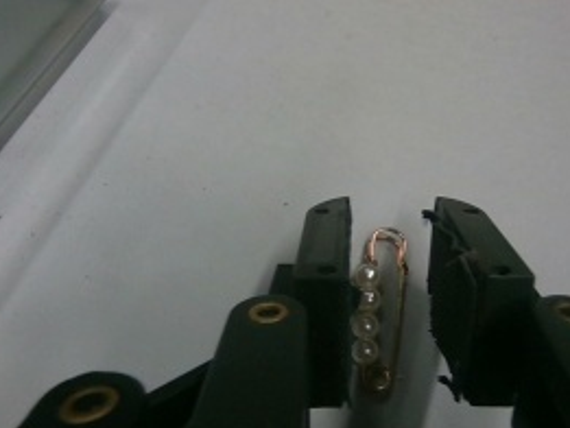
In camera coordinates, the spot at (x=226, y=121) has a depth of 13 cm.
The scene depth at the spot at (x=280, y=254) is 11 cm.
The spot at (x=453, y=394) appears at a camera distance of 10 cm.
The direct distance between the spot at (x=280, y=254) and the spot at (x=453, y=394) works out to 5 cm.
Seen from the camera, the spot at (x=499, y=127) lies at a depth of 13 cm.
The distance from the camera to the spot at (x=276, y=317) comes out to 7 cm.
